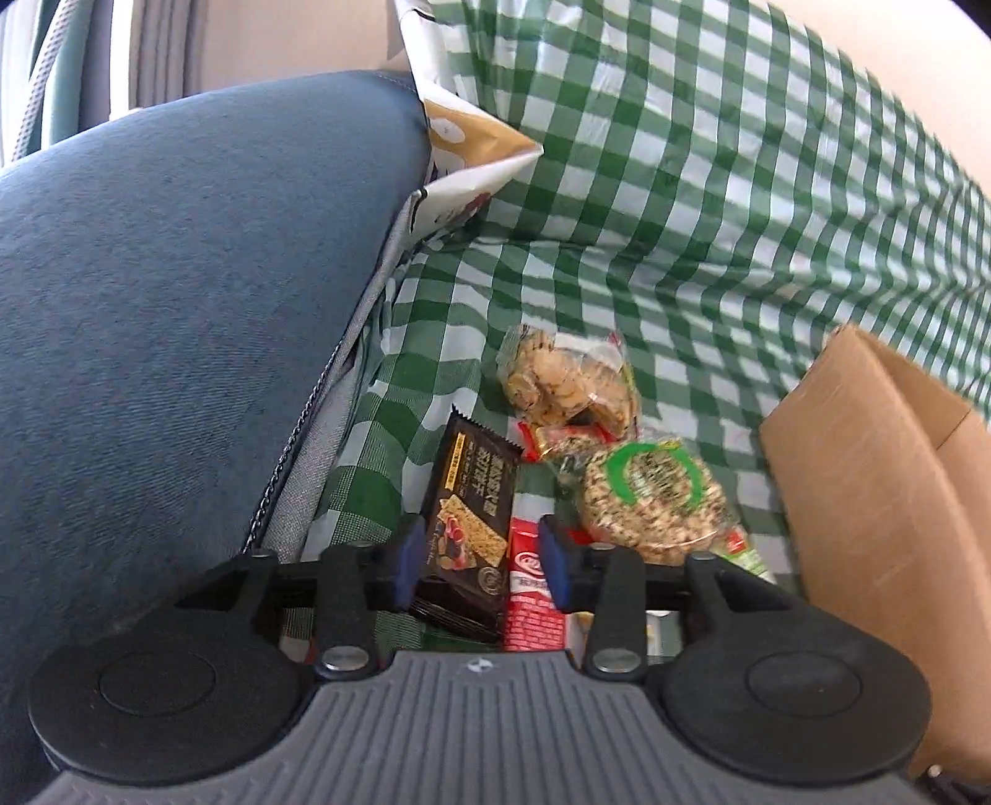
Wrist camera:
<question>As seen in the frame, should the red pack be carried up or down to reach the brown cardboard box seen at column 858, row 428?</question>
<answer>up</answer>
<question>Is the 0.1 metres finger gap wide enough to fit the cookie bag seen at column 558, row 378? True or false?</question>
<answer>true</answer>
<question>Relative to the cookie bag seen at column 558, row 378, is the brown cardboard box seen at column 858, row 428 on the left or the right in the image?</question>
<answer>right</answer>
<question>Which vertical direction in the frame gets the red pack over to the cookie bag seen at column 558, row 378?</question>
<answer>up</answer>
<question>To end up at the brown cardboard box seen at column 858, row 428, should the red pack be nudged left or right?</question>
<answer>right</answer>
